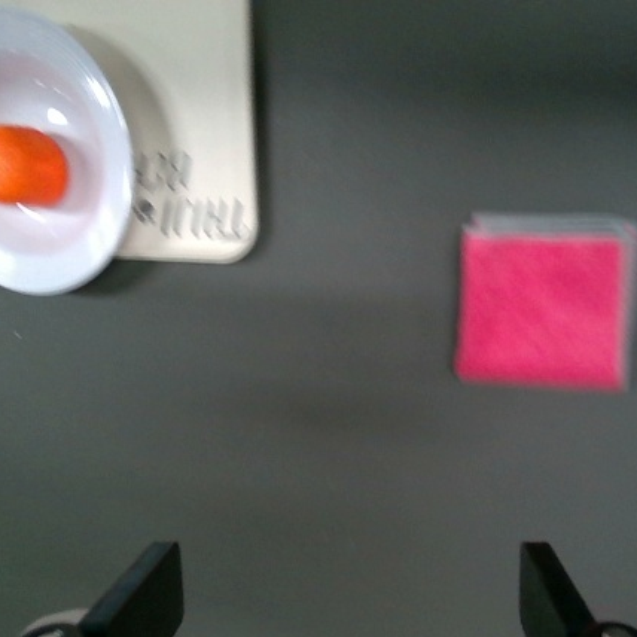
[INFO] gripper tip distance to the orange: 44.3 cm
